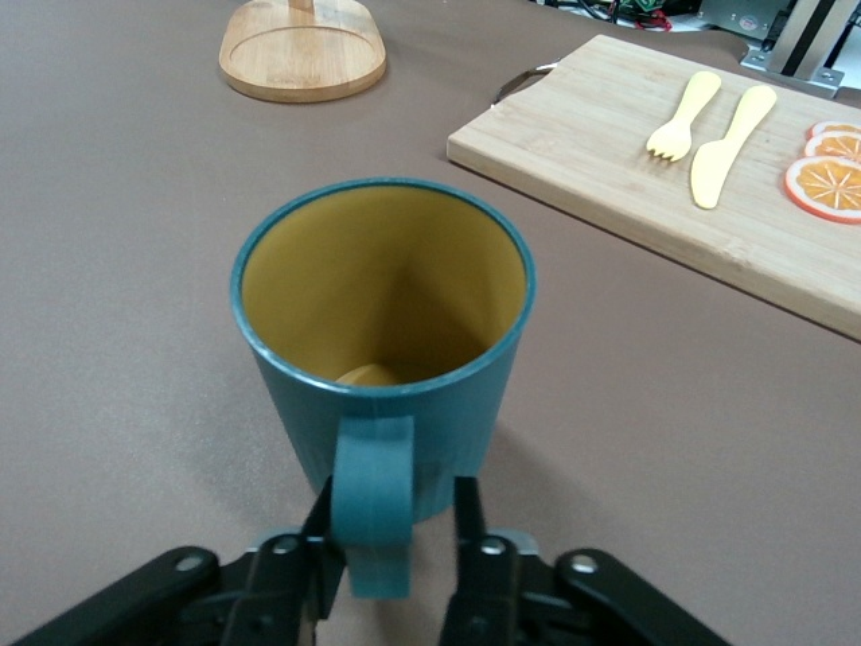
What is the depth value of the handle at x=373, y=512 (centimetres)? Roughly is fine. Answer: 11 cm
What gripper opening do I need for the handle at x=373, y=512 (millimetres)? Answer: 18 mm
